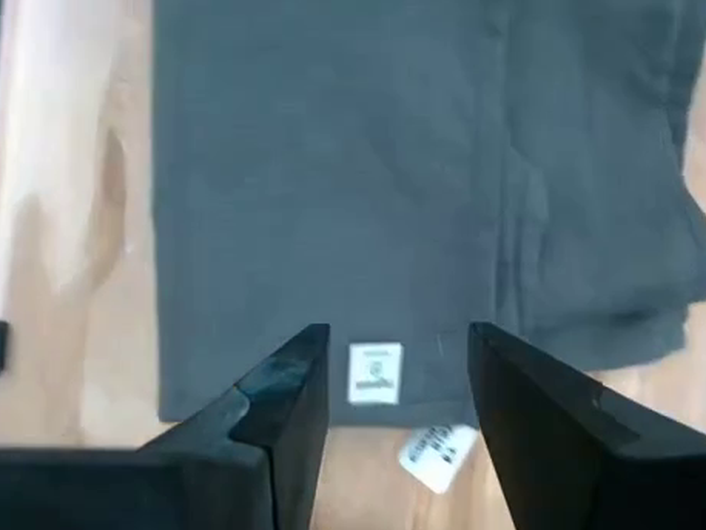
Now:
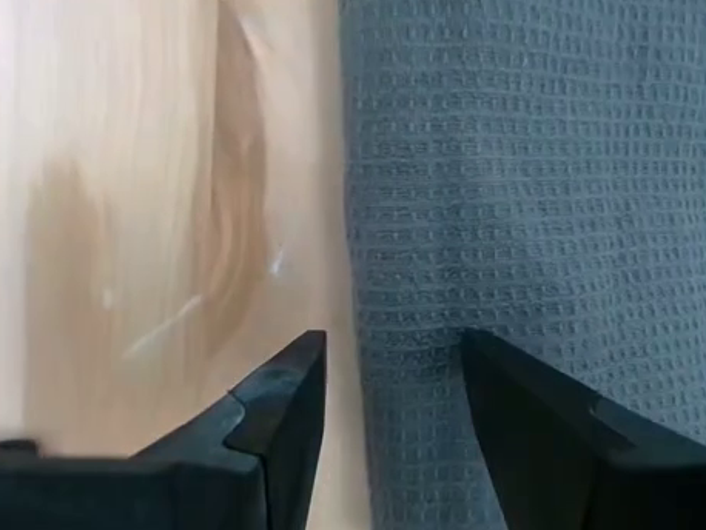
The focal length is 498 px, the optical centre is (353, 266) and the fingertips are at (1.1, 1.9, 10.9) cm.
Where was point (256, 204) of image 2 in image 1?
[120, 217]
